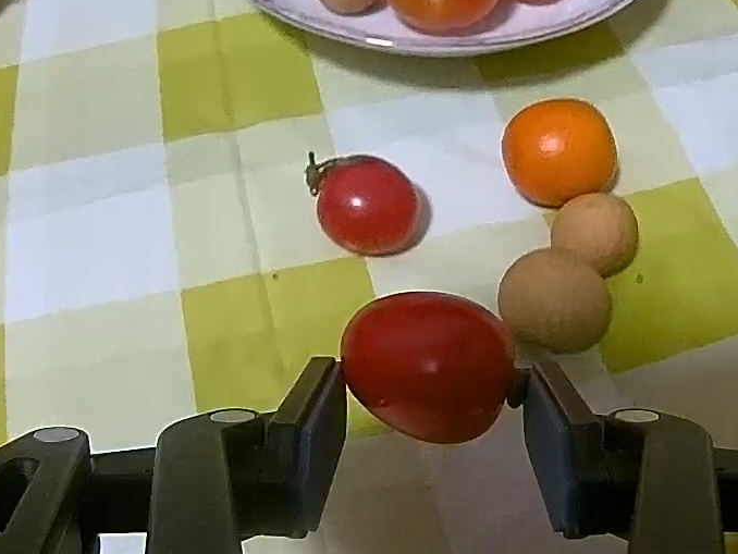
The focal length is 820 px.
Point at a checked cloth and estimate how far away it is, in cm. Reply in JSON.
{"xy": [94, 154], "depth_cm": 25.8}
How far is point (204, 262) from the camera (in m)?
0.24
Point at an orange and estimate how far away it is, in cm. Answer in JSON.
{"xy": [560, 150], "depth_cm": 23.5}
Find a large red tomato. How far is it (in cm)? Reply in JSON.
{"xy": [430, 366], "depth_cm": 14.5}
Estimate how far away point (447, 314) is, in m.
0.15
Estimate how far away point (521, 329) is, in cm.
21.8
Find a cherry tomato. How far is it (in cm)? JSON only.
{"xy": [368, 204], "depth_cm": 22.8}
